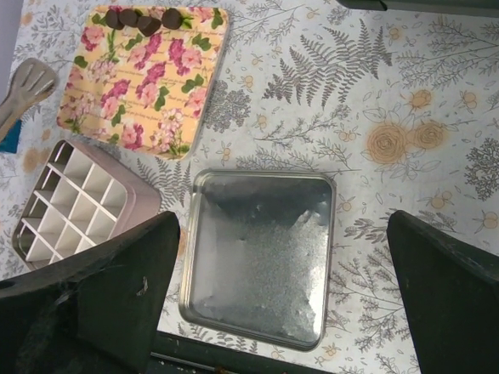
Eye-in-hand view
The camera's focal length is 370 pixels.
Relative to the hand, does the silver metal tin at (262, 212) fall on the left or right?
(a) left
(b) right

a

Ignoring left-right and up-down, how far ahead of the fingers along the gripper's pointing direction is the silver metal tin?
(a) 16 centimetres
(b) 10 centimetres
(c) 25 centimetres

a

What's the distance to the pink gridded box at (92, 200) from the camera position?
(a) 144 centimetres
(b) 48 centimetres
(c) 83 centimetres
(d) 27 centimetres

b

